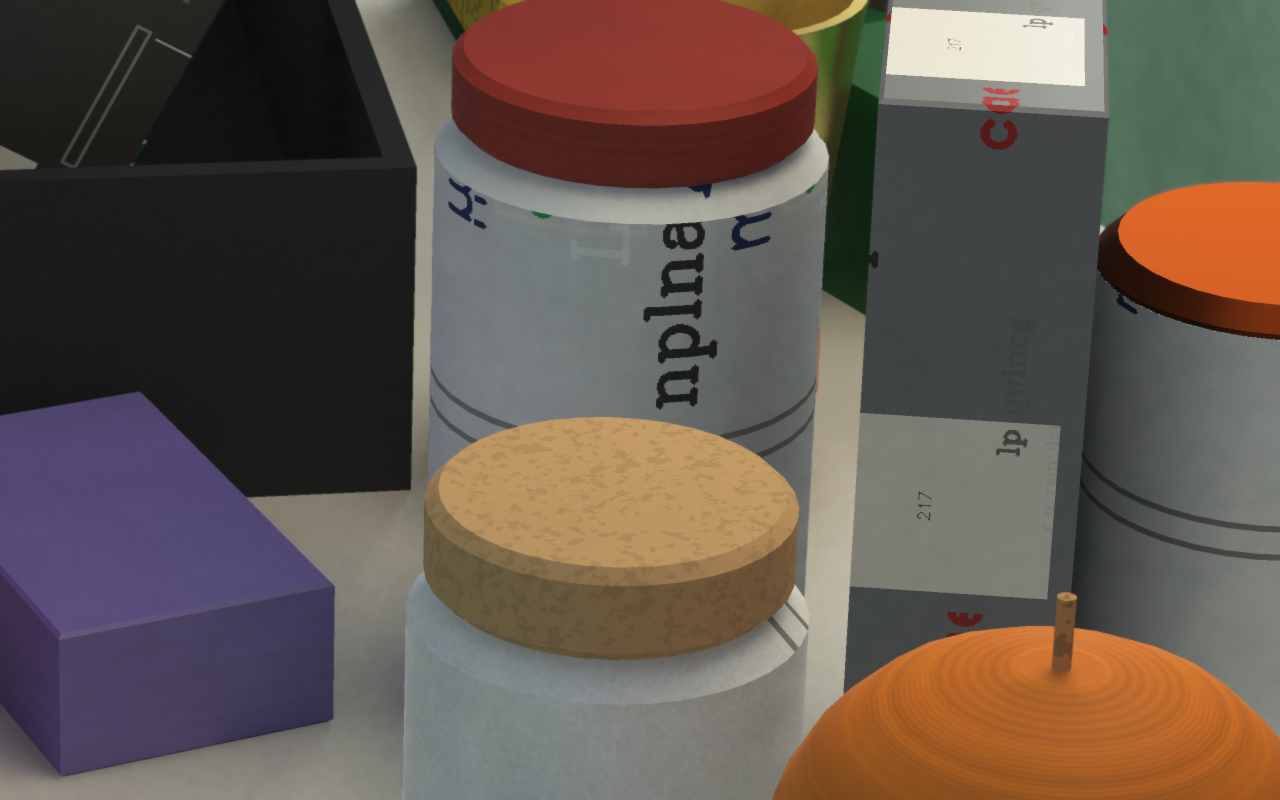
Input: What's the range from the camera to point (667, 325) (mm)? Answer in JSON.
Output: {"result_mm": 914}
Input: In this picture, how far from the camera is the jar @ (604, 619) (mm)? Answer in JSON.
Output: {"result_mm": 724}
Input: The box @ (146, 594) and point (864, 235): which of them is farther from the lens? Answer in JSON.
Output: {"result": "point (864, 235)"}
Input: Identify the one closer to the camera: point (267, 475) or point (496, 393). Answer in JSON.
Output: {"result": "point (496, 393)"}
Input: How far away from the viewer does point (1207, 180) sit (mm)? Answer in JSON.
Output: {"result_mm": 3087}
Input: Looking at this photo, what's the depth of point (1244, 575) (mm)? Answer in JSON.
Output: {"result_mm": 898}
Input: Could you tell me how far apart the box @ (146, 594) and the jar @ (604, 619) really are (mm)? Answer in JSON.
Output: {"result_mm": 256}
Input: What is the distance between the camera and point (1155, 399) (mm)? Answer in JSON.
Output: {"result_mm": 893}
